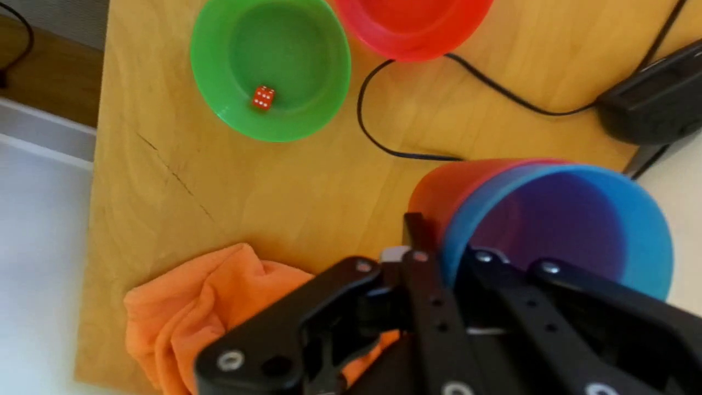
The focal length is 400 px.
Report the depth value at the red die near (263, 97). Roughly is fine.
13 inches
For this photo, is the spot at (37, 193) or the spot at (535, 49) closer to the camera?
the spot at (535, 49)
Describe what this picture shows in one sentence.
A black robot gripper is at a blue cup nested with a red one above a wooden table that also holds a green bowl with a red die in it, a red bowl, an orange cloth and a black cable.
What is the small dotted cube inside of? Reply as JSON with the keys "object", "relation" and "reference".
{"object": "die", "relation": "in", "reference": "green bowl"}
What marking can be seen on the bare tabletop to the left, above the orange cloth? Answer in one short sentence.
There is a thin, dark, slanting crack or scratch in the wood.
